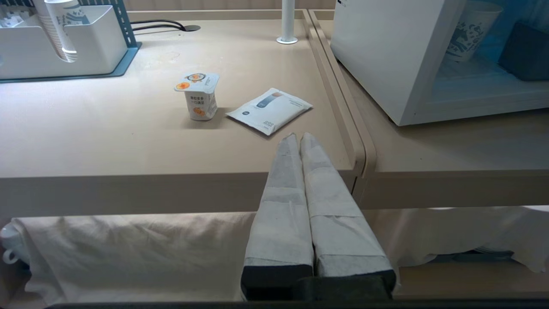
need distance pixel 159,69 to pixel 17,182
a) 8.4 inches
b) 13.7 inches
b)
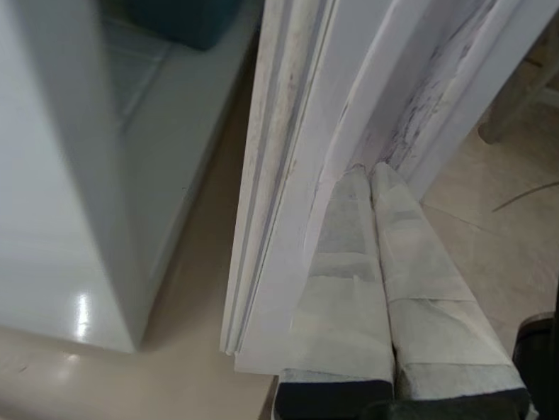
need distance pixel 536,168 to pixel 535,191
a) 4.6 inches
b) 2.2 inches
a)
